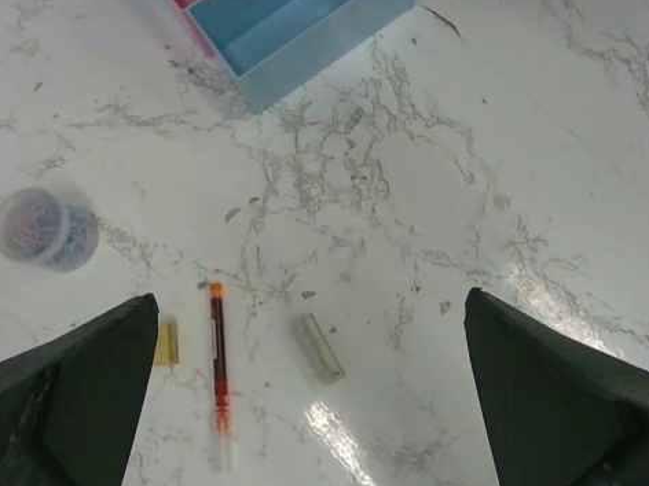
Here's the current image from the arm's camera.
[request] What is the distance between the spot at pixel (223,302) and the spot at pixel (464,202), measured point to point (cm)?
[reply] 20.4
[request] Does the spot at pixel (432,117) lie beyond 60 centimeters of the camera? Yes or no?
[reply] No.
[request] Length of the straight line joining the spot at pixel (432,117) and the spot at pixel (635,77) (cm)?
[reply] 16.2
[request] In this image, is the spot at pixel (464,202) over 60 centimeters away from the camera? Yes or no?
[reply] No.
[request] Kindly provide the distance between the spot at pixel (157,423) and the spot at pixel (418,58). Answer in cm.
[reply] 36.2
